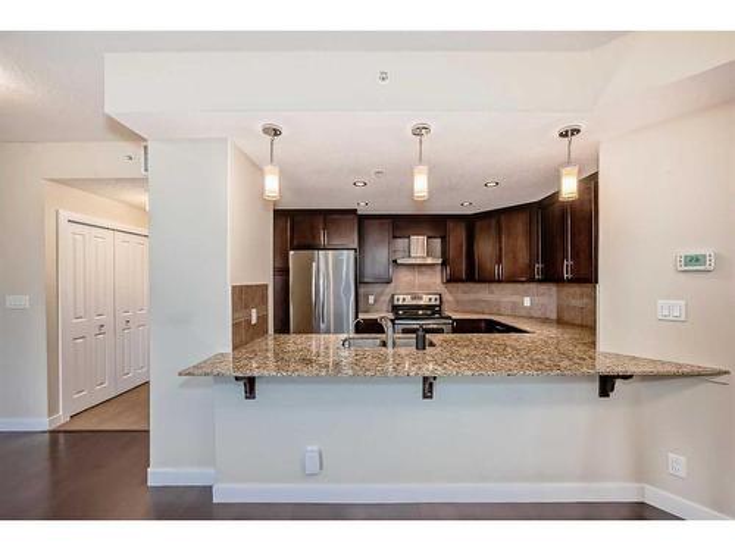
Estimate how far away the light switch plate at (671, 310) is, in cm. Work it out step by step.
Endpoints: (656, 310), (686, 310)
True span ≈ 15.9 cm
Span in pixels = 686 - 656 = 30 px
Focal length ≈ 390 px
Distance from the camera = focal length * true span / span in pixels = 390 * 15.9 / 30 = 206.7 cm
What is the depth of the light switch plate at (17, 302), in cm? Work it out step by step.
Endpoints: (4, 301), (30, 301)
True span ≈ 21.8 cm
Span in pixels = 30 - 4 = 26 px
Distance from the camera = focal length * true span / span in pixels = 390 * 21.8 / 26 = 327.0 cm
